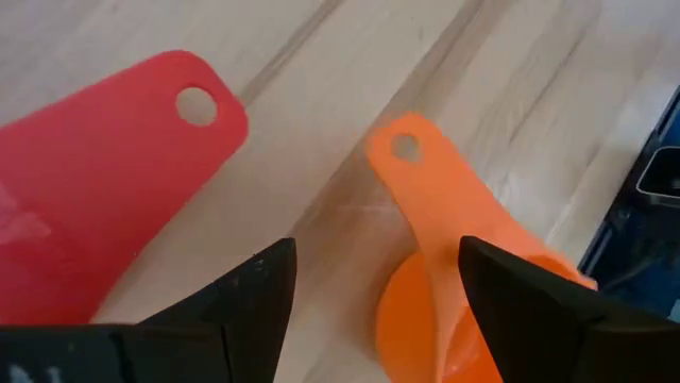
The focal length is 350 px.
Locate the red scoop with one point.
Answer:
(106, 212)

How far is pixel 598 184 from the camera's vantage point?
251 mm

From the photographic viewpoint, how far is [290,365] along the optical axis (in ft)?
0.49

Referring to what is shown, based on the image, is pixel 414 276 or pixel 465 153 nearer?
pixel 414 276

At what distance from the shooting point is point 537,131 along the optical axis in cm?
20.8

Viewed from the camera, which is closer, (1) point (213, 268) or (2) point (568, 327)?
(2) point (568, 327)

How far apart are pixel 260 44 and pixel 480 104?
0.12 metres

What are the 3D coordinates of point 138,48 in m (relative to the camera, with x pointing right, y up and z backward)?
(-0.065, 0.046, -0.108)

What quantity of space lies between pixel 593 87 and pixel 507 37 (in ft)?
0.31

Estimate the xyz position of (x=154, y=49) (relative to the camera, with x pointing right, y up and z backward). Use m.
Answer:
(-0.061, 0.047, -0.110)

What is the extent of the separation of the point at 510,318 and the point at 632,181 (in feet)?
0.77

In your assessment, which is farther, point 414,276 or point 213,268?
point 414,276

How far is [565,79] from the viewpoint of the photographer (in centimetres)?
21.5

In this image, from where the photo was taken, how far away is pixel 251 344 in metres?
0.07

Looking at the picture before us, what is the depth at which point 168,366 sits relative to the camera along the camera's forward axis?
4.5 centimetres

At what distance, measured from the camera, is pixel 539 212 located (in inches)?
8.66

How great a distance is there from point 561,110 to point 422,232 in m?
0.17

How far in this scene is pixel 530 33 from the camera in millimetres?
194
